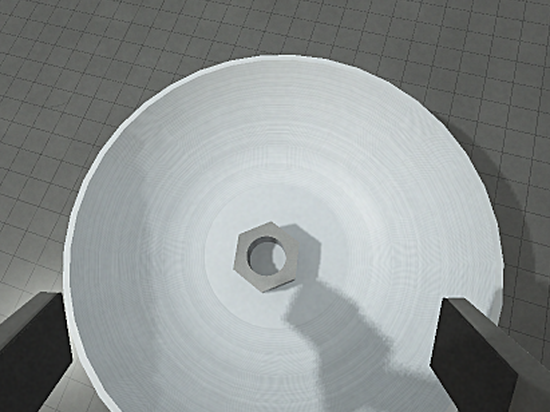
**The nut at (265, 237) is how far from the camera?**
Around 18.7 cm.

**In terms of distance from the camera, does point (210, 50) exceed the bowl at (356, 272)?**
Yes.

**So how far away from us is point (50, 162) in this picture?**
Around 22.3 cm.

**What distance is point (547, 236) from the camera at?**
Around 20.1 cm.

